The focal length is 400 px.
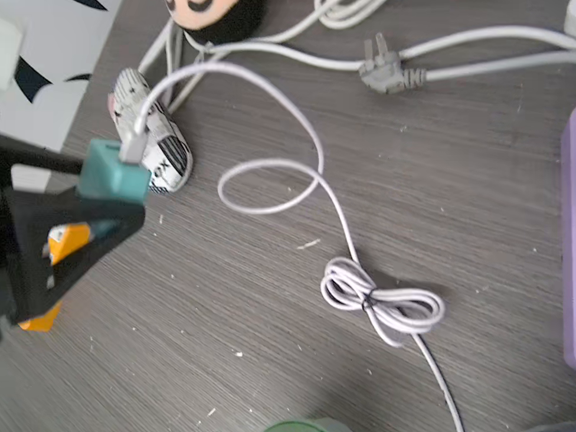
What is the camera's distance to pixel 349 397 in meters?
0.314

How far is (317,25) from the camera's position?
16.57 inches

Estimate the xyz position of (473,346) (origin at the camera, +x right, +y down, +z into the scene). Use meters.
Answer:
(0.131, 0.088, 0.289)

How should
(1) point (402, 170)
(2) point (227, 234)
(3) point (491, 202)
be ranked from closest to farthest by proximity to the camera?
(3) point (491, 202)
(1) point (402, 170)
(2) point (227, 234)

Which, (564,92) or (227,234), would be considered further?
(227,234)

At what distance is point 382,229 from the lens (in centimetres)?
33.9

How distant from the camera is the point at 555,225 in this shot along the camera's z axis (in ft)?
0.949

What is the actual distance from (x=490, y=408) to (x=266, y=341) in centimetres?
17.9

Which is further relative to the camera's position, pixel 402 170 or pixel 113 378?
pixel 113 378

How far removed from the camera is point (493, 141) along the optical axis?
321 mm

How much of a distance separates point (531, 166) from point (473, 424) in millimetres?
177

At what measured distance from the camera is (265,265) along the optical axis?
378 millimetres

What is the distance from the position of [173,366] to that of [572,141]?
0.374 metres

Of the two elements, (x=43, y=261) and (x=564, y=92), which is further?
(x=564, y=92)

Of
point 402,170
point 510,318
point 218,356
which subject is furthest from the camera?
point 218,356

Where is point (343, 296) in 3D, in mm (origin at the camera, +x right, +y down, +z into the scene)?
(45, 64, 335)

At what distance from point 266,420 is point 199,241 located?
18.1 centimetres

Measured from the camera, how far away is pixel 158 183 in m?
0.423

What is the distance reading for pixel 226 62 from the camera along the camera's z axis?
46.6cm

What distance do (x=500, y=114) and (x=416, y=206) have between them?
8.9cm

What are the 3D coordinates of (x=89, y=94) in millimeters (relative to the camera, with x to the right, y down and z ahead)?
(-291, -163, 569)

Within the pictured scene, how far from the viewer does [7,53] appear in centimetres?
15.3

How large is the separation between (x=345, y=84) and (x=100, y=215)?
0.268 metres
